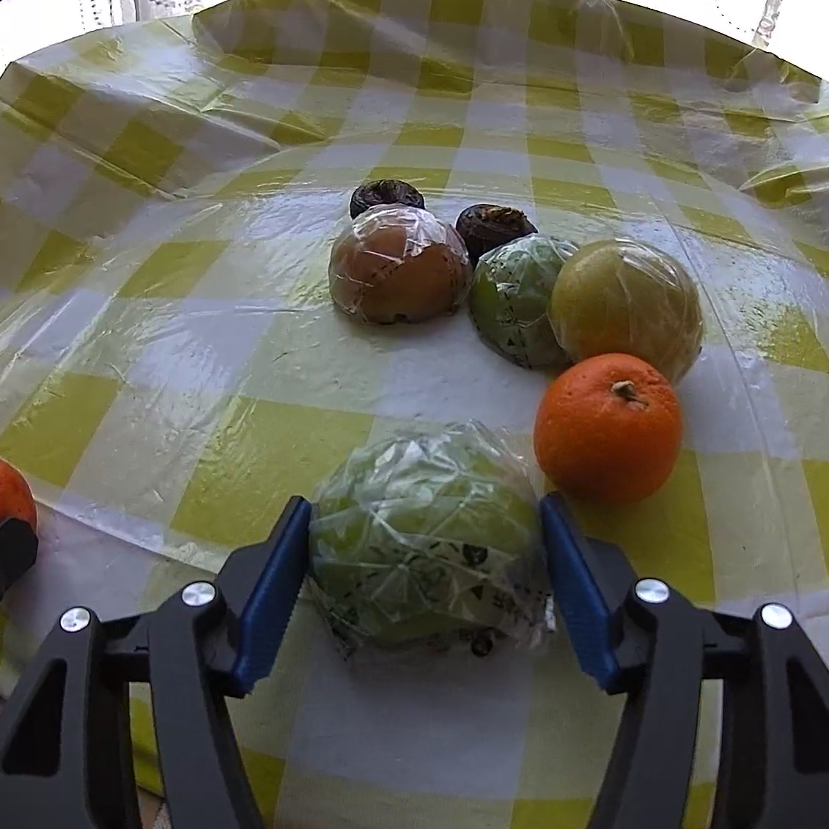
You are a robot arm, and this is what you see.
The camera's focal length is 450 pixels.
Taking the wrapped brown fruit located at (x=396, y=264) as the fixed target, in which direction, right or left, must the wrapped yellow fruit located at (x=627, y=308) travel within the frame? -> left
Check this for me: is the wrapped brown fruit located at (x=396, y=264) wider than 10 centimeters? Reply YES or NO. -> NO.
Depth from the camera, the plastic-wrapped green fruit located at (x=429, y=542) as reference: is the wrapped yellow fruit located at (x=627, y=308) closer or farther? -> farther
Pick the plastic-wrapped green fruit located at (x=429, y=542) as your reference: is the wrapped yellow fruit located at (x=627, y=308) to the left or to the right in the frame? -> right
